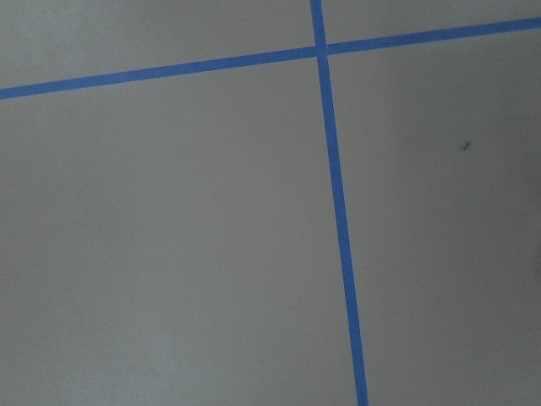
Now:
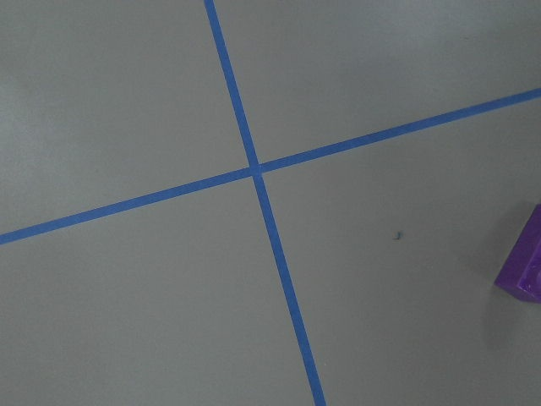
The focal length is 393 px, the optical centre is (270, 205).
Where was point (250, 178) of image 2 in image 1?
[314, 59]
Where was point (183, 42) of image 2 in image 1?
out of view
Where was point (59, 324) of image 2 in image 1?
[97, 184]
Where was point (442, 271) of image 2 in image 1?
[504, 190]
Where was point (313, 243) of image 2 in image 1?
[371, 139]
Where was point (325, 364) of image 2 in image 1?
[362, 264]
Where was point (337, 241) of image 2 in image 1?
[398, 141]
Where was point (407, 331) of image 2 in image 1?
[454, 245]
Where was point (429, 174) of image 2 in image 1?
[513, 83]
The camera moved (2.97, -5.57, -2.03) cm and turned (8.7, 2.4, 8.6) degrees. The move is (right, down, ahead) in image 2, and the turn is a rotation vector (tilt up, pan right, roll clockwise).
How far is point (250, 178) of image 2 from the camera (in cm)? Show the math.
Match in image 1: (314, 59)
Lens distortion: small
Corrected for the turn = (314, 59) rotated by (-8.7, -2.4, -8.6) degrees = (279, 120)
Disparity in y = 120 - 178 = -58 px
Pixels from centre = 120 - 205 = -85 px
Depth = (focal length × move down - pixels from centre × move ahead) / disparity = (393 × (-5.57) - (-85) × (-2.03)) / (-58) = (-2189.01 - 172.55) / (-58) = -2361.56 / (-58) = 40.7 cm
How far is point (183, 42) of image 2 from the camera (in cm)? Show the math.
Match in image 1: out of view, so can't triangulate
Depth by eye ≈ 42.9 cm
